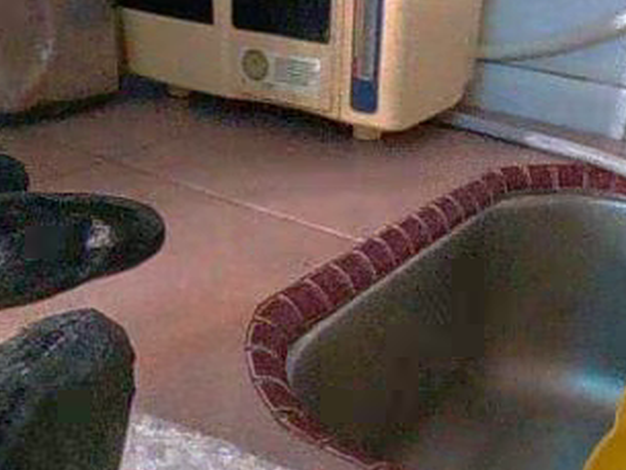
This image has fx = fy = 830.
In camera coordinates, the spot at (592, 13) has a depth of 22.6 inches.
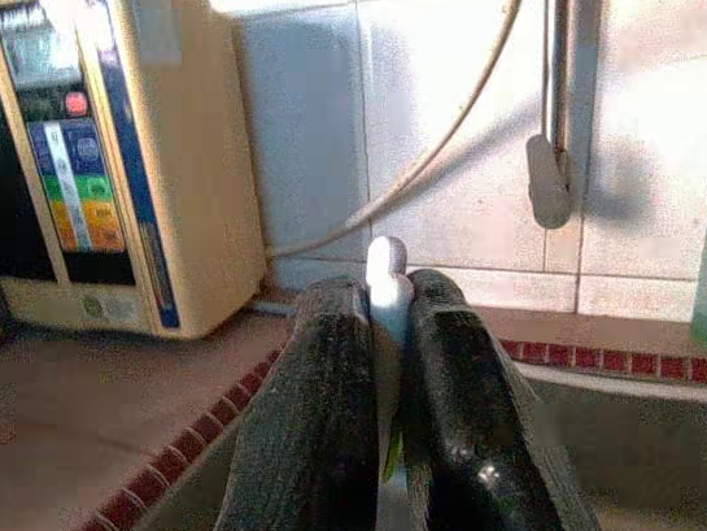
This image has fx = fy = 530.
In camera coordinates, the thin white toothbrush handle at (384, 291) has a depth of 3.3 inches.
